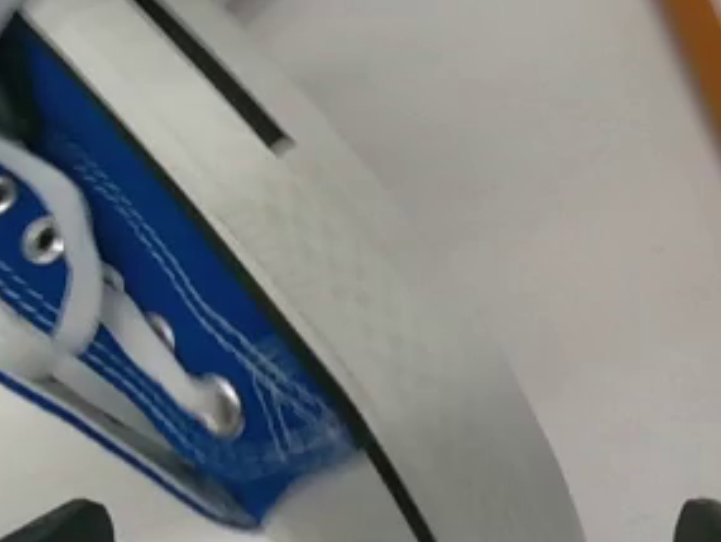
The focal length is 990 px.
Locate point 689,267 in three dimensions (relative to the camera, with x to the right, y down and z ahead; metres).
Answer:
(0.146, -0.002, 0.436)

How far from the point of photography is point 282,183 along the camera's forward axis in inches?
5.76

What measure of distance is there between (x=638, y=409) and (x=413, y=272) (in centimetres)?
30.8

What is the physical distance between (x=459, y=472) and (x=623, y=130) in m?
0.319

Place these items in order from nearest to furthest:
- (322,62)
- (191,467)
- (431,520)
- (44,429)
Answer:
1. (431,520)
2. (191,467)
3. (44,429)
4. (322,62)

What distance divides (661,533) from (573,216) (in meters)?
0.145

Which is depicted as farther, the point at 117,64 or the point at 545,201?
the point at 545,201

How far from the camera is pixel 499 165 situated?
1.407 ft

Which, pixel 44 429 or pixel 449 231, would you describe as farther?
pixel 449 231

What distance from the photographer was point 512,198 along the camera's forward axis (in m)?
0.428

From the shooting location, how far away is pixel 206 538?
0.396 meters

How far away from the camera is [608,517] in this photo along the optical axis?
420 mm

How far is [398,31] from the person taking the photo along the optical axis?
428 millimetres

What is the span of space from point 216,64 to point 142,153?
0.057 feet

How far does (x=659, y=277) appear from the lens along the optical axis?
1.422ft

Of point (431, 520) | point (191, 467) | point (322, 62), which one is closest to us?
point (431, 520)

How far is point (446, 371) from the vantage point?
14.7 cm

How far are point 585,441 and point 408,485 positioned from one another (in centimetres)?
29.4

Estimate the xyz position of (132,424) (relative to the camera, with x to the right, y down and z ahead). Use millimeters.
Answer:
(-40, 27, 175)

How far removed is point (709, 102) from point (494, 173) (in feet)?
0.327

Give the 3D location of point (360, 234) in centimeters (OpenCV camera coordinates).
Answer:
(0.0, -0.5, 14.6)

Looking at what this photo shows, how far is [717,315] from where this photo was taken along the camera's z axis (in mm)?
435

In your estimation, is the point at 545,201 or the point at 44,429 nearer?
the point at 44,429
